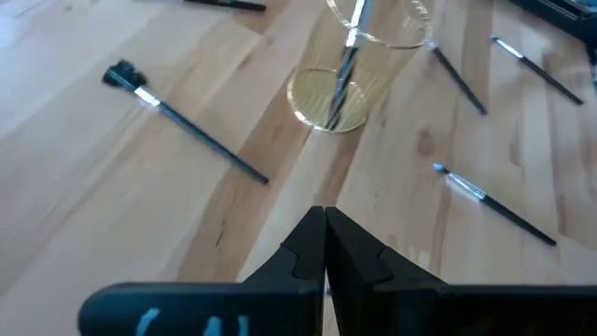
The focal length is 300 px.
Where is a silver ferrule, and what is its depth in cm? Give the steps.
Location: (142, 92)
Opposite edges: (137, 89), (158, 104)
Size in pixels = sqrt((158 - 137)^2 + (104 - 89)^2) = 26 px
Actual size ≈ 2.0 cm
Depth = focal length * actual size / size in pixels = 300 * 2.0 / 26 = 23.1 cm
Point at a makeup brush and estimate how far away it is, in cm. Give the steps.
Location: (492, 203)
Opposite edges: (433, 164), (555, 244)
Size in pixels = sqrt((555 - 433)^2 + (244 - 164)^2) = 146 px
Actual size ≈ 13.9 cm
Depth = focal length * actual size / size in pixels = 300 * 13.9 / 146 = 28.6 cm
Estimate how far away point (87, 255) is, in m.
0.179
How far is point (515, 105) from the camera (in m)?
0.378
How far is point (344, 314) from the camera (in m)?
0.078
